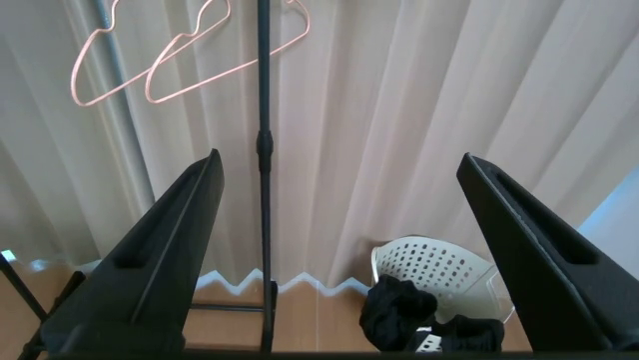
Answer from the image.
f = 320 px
(1) So how far away from us is the spot at pixel x=464, y=322 in this picture? I need it in mm.
Solution: about 975 mm
(2) The spot at pixel x=221, y=229 and the spot at pixel x=528, y=86: which is further from the camera?
Solution: the spot at pixel x=221, y=229
(3) Tell me the distance from the viewpoint to the spot at pixel x=251, y=254. I need it in mm.
Solution: about 1292 mm
(4) How far back from the lens is the spot at pixel x=111, y=27? I need it in mm.
Solution: about 670 mm
(5) how far away is the spot at pixel x=264, y=211 from the camera in this shot
I need it in mm.
Solution: about 781 mm
(6) please estimate depth for the spot at pixel x=383, y=82
I need it in mm.
Solution: about 773 mm
